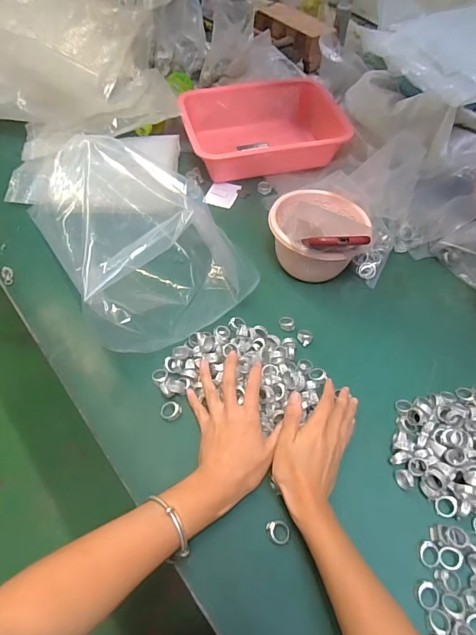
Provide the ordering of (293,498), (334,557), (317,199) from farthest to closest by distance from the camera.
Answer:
(317,199), (293,498), (334,557)

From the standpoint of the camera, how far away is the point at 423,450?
0.481 m

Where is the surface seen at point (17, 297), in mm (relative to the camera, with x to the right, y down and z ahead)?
(-315, -28, 596)

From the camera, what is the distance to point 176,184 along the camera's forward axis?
2.114 ft

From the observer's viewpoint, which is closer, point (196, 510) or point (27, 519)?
point (196, 510)

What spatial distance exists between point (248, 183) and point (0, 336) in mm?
1081

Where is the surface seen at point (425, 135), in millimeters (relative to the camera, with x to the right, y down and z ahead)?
(361, -351, 806)

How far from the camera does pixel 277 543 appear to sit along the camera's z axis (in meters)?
0.419

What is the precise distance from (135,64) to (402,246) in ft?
2.139

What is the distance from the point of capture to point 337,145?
805mm

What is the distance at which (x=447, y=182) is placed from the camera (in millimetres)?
773

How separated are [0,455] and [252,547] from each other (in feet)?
3.266

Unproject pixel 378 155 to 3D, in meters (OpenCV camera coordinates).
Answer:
(0.234, -0.270, 0.697)

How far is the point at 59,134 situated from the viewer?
75.9 cm

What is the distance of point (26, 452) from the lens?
116.1 centimetres

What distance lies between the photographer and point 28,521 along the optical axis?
1.096 meters

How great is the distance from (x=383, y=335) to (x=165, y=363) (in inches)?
12.19

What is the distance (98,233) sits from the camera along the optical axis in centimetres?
64.2

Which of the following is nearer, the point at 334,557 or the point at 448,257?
the point at 334,557

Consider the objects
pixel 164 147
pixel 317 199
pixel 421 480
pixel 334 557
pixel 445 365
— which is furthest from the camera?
pixel 164 147

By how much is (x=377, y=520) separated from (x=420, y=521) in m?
0.055

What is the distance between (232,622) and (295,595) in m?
0.064

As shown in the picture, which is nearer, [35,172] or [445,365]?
[445,365]
